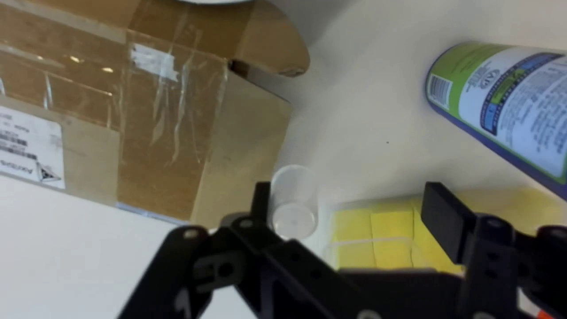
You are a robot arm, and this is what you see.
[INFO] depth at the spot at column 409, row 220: 24 cm
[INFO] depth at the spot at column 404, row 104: 23 cm
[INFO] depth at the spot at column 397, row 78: 22 cm
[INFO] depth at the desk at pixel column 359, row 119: 23 cm
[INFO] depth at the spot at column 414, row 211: 24 cm
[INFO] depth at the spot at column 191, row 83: 17 cm
